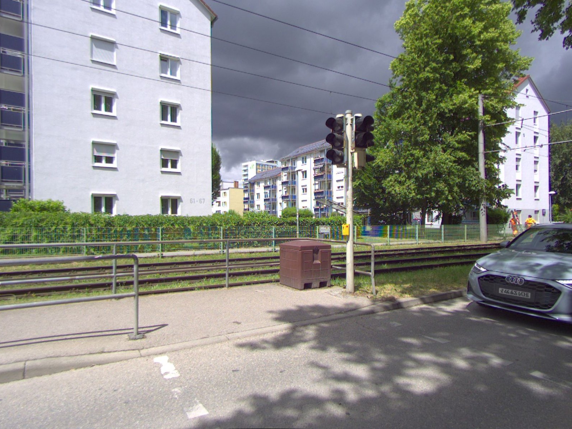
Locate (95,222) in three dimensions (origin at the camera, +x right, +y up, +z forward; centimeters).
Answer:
(-735, -29, 1318)

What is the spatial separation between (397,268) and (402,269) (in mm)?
284

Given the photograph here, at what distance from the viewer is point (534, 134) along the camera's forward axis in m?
43.0

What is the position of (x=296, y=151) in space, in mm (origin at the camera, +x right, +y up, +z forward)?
(2088, 12046, 70818)

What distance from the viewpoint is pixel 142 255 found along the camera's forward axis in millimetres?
12479

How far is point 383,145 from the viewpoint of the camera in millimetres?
27536

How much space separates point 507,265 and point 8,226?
1517cm

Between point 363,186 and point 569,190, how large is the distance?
201 feet

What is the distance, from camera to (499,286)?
5.71m

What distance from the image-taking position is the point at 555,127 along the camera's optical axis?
6693 centimetres

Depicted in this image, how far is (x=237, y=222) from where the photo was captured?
16.8m

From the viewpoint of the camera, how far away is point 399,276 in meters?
8.03

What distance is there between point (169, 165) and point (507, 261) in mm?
19194

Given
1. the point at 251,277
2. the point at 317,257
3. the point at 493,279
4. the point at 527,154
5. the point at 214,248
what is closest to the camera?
the point at 493,279

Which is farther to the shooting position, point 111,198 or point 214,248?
point 111,198

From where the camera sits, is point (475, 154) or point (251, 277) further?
point (475, 154)

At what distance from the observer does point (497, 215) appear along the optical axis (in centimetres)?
3297

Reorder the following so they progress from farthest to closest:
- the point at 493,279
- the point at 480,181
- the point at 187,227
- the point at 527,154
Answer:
the point at 527,154 > the point at 480,181 > the point at 187,227 > the point at 493,279

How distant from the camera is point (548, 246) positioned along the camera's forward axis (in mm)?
5892

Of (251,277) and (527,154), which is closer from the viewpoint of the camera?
(251,277)

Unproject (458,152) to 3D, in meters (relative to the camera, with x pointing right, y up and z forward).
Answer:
(11.91, 4.12, 25.10)

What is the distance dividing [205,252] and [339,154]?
8.71 metres

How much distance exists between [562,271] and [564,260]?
525 mm
